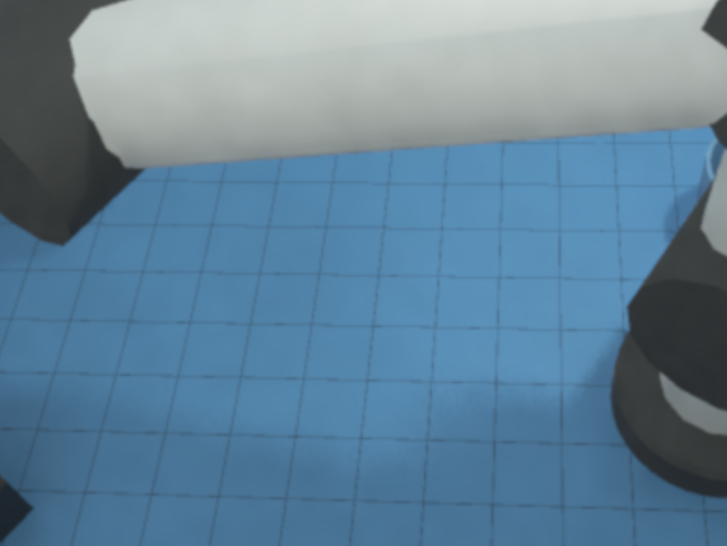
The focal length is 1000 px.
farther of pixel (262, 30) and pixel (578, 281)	Pixel (578, 281).
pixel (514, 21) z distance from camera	15.9in.
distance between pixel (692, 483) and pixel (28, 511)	17.0in.
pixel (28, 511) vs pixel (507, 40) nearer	Pixel (507, 40).
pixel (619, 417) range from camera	25.3in.
